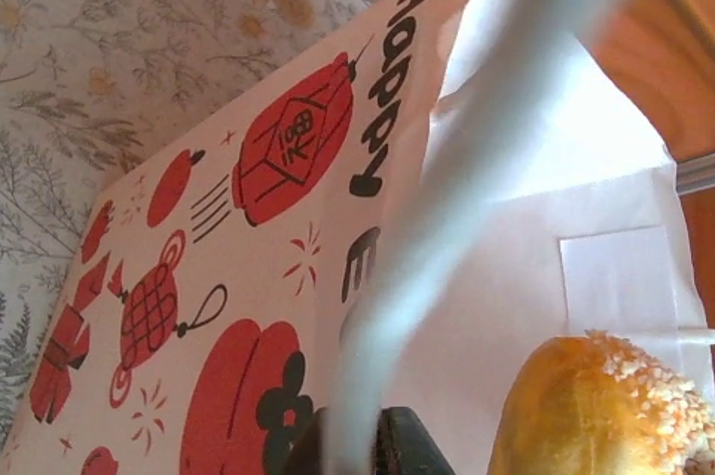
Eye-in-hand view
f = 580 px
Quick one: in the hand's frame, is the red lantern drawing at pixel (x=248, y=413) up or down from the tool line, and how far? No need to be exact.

down 4 cm

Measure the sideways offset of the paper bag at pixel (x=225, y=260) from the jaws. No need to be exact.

left 4 cm

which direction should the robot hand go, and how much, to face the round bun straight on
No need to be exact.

right 4 cm, then down 1 cm

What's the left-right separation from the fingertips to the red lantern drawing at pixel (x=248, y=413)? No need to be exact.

left 3 cm

